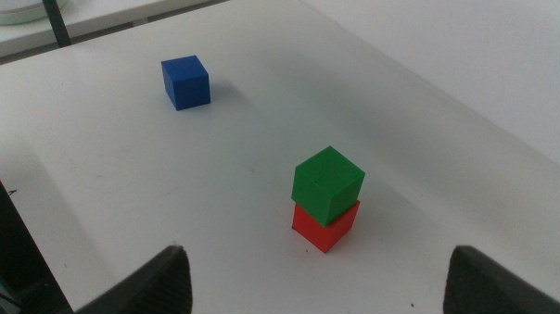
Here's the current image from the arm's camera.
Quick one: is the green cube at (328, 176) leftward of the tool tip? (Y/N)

N

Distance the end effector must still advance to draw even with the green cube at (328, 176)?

~0.270 meters

